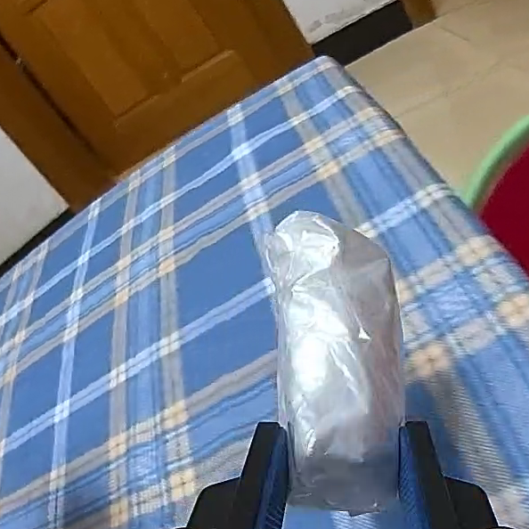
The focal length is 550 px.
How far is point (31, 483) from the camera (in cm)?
25.9
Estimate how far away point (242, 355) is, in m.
0.249
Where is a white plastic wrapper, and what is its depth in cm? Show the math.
Location: (337, 300)
Opposite edges: (325, 217), (354, 513)
Size in the image = √((354 − 325)² + (513 − 217)²) = 297 px
Real size ≈ 7.1 cm
Distance = focal length × real size ÷ size in the image = 550 × 7.1 ÷ 297 = 13.1 cm
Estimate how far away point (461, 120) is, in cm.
127.7
